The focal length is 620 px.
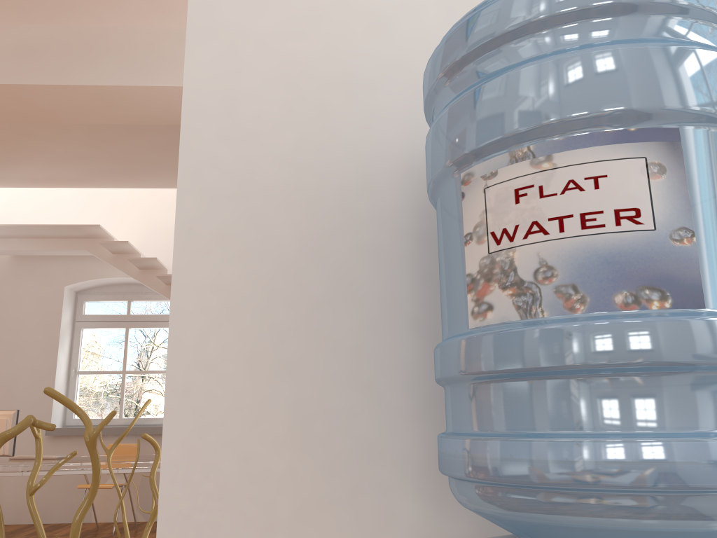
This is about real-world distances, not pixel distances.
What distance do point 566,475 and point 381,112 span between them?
27.0 inches

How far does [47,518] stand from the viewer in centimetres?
673

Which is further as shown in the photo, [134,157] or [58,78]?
[134,157]

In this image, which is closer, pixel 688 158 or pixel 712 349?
pixel 712 349

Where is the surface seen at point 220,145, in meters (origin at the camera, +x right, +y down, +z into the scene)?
(-0.22, -0.20, 1.00)

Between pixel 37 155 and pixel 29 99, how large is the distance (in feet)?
6.36

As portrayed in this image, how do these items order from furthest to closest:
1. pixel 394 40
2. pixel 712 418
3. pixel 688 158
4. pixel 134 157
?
pixel 134 157 → pixel 394 40 → pixel 688 158 → pixel 712 418

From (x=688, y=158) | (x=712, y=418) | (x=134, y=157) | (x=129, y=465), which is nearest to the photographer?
(x=712, y=418)

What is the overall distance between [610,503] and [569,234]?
0.23 m

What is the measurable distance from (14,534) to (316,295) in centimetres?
665

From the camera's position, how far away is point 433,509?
2.90 feet

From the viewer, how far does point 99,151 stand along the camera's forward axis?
551 cm

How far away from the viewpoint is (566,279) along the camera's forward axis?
0.55 m

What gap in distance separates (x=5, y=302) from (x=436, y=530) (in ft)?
25.1

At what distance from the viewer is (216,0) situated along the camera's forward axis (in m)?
1.06

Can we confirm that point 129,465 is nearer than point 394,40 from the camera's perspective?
No

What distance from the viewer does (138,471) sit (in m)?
4.99

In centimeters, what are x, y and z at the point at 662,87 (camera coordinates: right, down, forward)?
(27, -16, 56)

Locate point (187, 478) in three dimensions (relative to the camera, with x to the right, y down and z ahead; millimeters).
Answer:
(-242, 296, 878)

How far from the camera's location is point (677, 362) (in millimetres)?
503

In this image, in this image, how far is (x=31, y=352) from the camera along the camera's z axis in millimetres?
7138

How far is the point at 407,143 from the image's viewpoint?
1017 millimetres

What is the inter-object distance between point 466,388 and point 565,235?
0.59 feet
